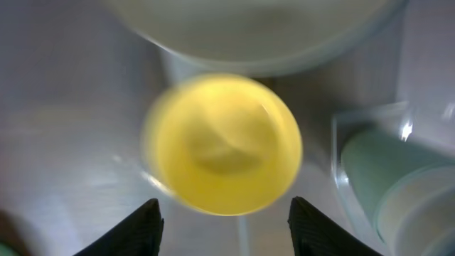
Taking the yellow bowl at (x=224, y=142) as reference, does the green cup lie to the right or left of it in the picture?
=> Right
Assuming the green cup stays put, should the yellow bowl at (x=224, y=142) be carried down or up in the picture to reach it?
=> Down
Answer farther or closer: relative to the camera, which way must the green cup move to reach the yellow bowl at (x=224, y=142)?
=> Farther
